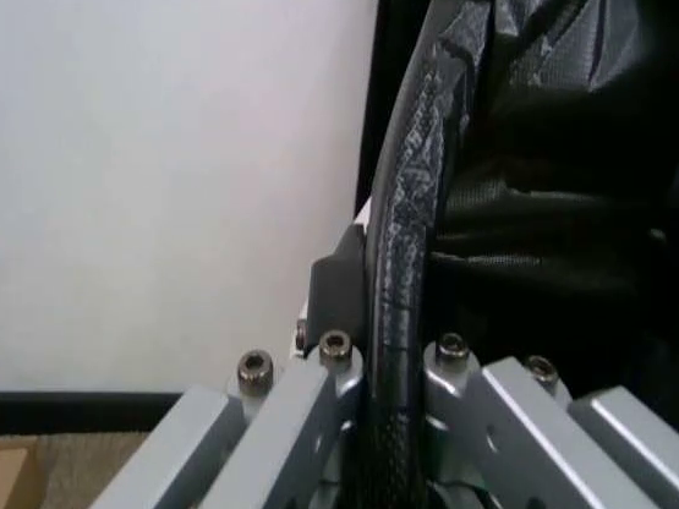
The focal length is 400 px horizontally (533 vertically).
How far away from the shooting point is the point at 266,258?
444 millimetres

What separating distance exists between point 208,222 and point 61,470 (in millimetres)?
308

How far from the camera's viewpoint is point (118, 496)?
2.40 inches

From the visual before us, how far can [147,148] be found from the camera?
14.74 inches

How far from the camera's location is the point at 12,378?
17.99 inches

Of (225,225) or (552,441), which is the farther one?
(225,225)

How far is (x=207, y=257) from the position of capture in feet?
1.419

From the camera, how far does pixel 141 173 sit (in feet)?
1.257

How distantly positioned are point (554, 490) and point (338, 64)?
0.347 metres

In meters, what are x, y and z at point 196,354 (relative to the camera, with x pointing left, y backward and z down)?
(0.177, -0.485, 0.093)

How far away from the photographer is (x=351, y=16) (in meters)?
0.354

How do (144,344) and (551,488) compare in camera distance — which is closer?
(551,488)

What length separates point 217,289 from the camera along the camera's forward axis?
0.452 metres

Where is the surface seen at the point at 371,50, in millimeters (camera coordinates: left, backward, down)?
(-30, -369, -143)

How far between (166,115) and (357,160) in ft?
0.616

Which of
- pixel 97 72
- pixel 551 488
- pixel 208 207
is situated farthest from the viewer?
pixel 208 207

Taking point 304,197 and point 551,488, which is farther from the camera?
point 304,197

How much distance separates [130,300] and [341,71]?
0.978 feet

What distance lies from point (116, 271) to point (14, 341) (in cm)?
14.2

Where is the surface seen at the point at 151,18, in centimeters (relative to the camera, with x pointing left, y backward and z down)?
(16.1, -33.1, -15.1)

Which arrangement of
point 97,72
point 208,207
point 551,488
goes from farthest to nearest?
point 208,207
point 97,72
point 551,488

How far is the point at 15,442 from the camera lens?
42.9 cm

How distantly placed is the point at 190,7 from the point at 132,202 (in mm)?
156
